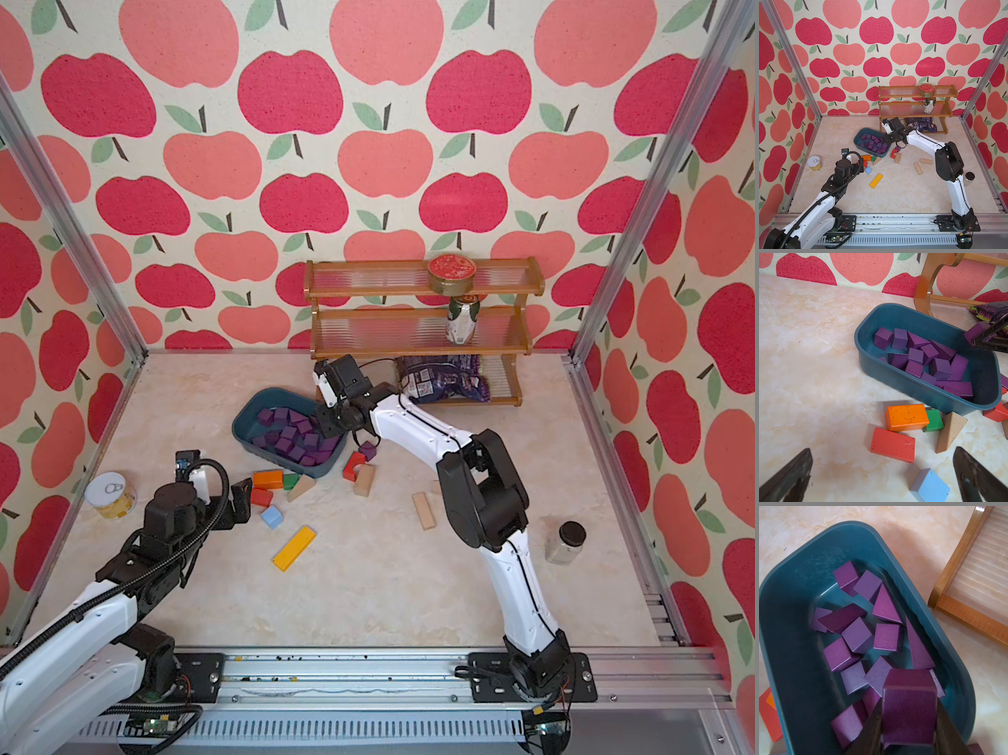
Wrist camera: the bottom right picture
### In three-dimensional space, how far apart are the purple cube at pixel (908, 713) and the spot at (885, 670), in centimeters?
About 8.6 centimeters.

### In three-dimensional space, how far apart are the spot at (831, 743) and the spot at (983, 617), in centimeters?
About 20.8 centimeters.

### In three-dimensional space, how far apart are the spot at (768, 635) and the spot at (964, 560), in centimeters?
About 25.2 centimeters.

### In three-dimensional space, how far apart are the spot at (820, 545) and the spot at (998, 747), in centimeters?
About 29.6 centimeters.

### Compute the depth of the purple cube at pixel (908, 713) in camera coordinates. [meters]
Roughly 0.073 meters.

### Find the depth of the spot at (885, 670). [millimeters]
Looks like 159 millimeters.

